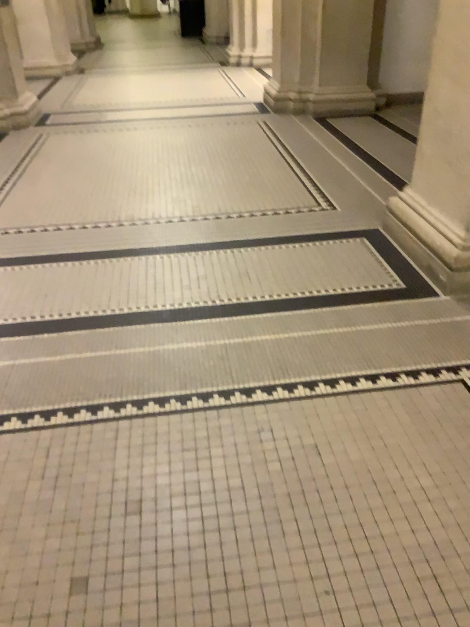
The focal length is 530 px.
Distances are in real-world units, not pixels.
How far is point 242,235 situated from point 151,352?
123cm

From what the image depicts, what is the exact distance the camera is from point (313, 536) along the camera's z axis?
1.43 m

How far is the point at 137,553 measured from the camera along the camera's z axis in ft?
4.61

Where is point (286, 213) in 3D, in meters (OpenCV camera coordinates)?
(0.35, -0.62, 3.46)

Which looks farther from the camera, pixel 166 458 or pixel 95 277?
pixel 95 277

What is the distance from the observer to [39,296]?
8.55 ft

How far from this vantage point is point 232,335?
7.45 feet

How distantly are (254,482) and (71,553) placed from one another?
55cm

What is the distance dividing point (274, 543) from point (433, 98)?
7.29 ft

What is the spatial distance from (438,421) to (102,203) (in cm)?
275

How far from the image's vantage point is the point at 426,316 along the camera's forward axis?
2.35m

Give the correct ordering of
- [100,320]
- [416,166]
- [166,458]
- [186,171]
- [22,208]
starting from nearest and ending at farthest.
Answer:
[166,458] < [100,320] < [416,166] < [22,208] < [186,171]

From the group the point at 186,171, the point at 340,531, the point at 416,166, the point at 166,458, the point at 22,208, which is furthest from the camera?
the point at 186,171

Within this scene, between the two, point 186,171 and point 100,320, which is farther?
point 186,171

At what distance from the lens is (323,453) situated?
1.69m

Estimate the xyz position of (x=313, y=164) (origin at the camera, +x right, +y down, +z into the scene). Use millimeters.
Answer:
(659, -1184, 4367)

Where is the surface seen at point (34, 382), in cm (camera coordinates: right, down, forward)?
(-77, 29, 204)

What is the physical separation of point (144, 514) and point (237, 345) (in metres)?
0.86

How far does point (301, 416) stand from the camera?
1.83m

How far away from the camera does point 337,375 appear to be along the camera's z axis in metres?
2.01

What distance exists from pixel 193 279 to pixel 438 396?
1321 mm

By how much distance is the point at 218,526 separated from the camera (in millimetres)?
1470

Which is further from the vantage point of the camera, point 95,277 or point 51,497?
point 95,277
